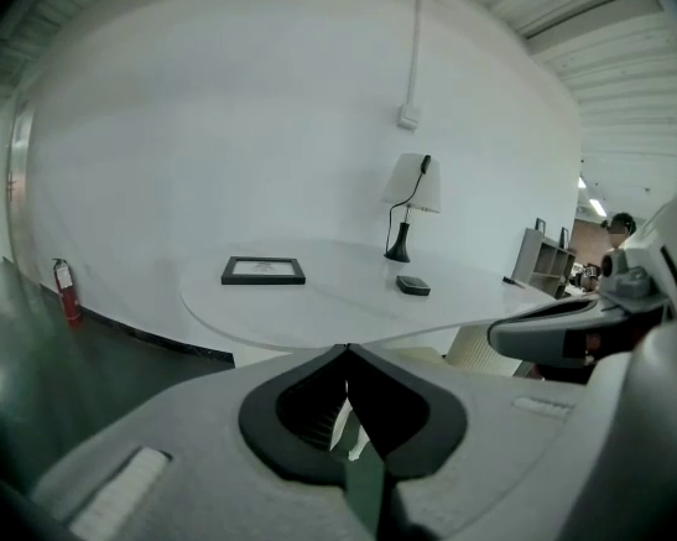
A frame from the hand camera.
Determine the additional camera distance of the point at (349, 201) over the point at (358, 354).
Roughly 634 mm.
Determine the additional camera distance of the point at (474, 250) over the point at (271, 125).
Roughly 300 mm.
Need the farther of the point at (260, 170) and the point at (381, 285) from the camera.
The point at (260, 170).
From where this photo was taken, how far away is the point at (186, 217)?
Roughly 672 mm.
